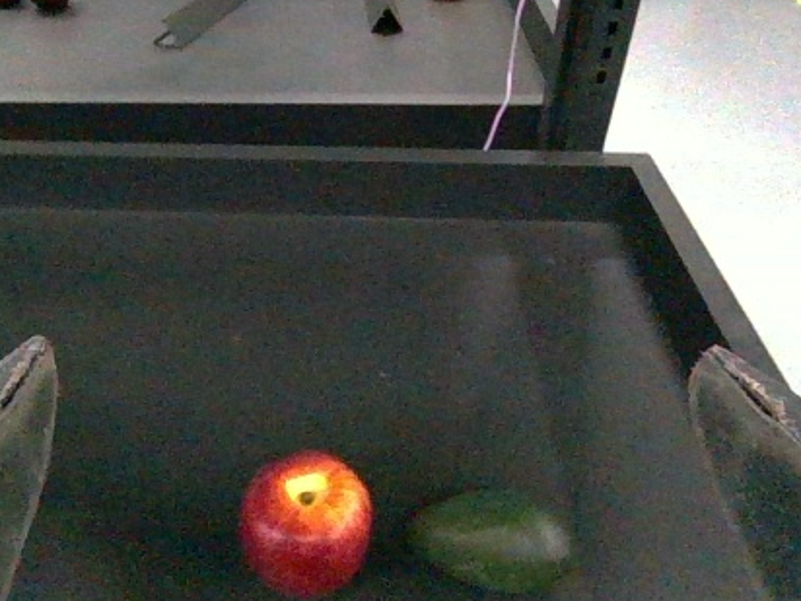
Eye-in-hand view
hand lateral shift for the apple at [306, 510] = 1 centimeter to the left
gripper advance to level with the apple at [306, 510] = 22 centimeters
